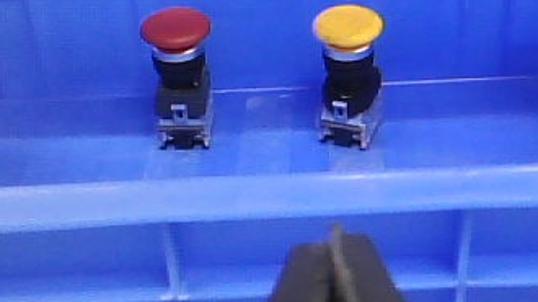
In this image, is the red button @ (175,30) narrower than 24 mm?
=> No
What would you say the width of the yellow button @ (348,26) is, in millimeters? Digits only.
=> 36
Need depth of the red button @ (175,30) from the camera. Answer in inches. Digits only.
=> 16.7
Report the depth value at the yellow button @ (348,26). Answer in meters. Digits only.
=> 0.421
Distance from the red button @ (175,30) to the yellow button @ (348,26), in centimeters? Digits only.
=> 9.2
